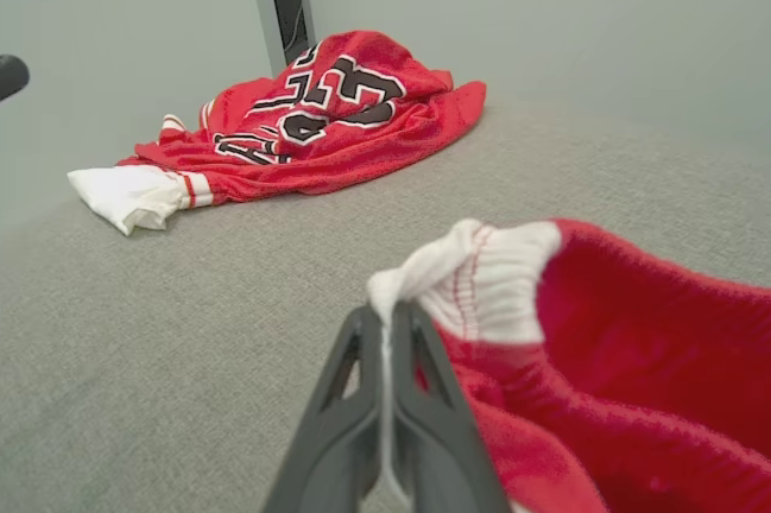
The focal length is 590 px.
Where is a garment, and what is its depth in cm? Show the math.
Location: (314, 130)
Edge pixels: (115, 224), (431, 70)
Size in the image = sqrt((431 - 115)^2 + (224 - 70)^2) = 352 px
Real size ≈ 24.4 cm
Depth = focal length * real size / size in the image = 590 * 24.4 / 352 = 40.9 cm
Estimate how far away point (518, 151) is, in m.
0.393
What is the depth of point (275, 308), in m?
0.291
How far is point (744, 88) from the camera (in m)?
0.618
